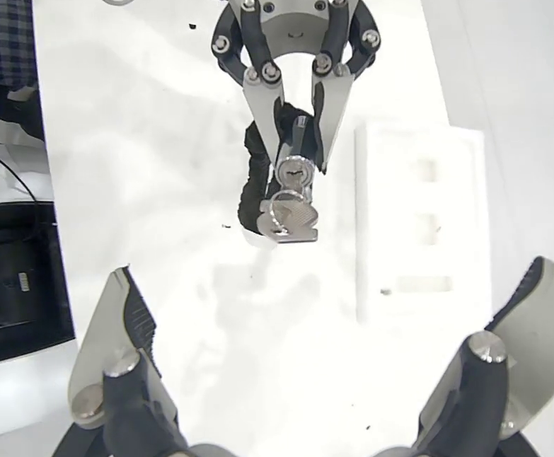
Q: Compute the depth of the white foam tray at [418, 216] in camera coordinates.
A: 489 mm
Q: Can you tell how far the silver key at [287, 223] is from the camera?
A: 180 mm
Q: Could you estimate how far the chrome lock cylinder at [295, 170] is from the camera?
A: 168 mm
Q: Is the point at [486, 310] in front of the point at [535, 188], as seen from the camera?
A: yes
Q: Please report the distance between the lens and the point at [294, 65].
A: 528 mm
Q: Which is nearer in depth, the point at [432, 100] or the point at [378, 271]?
A: the point at [378, 271]
